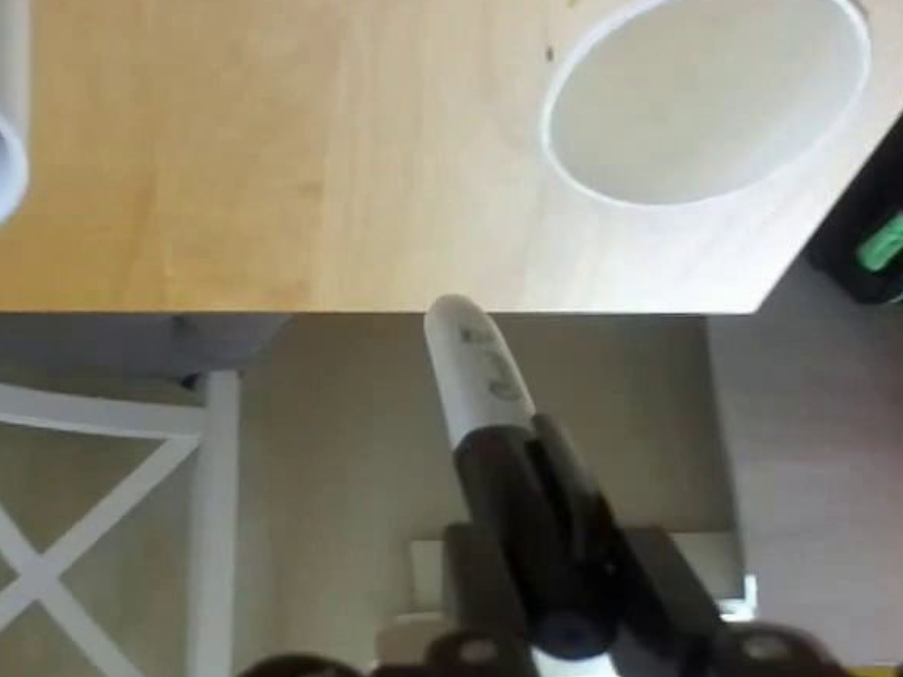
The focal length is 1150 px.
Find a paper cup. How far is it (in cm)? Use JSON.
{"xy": [706, 55], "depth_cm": 34.2}
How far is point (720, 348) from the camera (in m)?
1.27
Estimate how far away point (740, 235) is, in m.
0.55
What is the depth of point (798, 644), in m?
0.13
